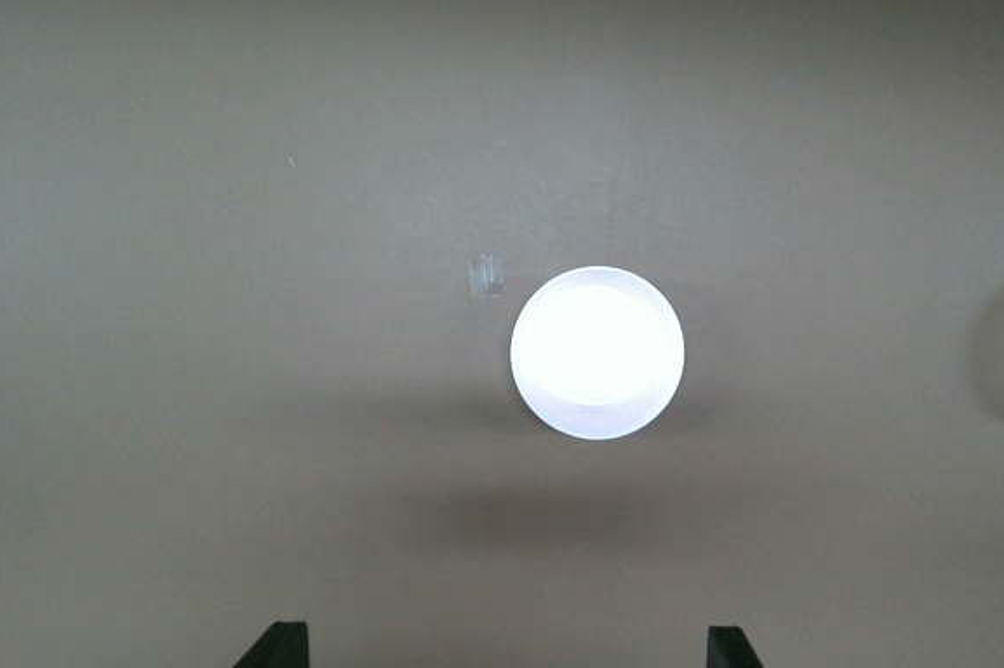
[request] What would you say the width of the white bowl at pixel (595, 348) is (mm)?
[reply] 121
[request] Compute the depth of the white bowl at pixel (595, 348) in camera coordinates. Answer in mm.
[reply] 505
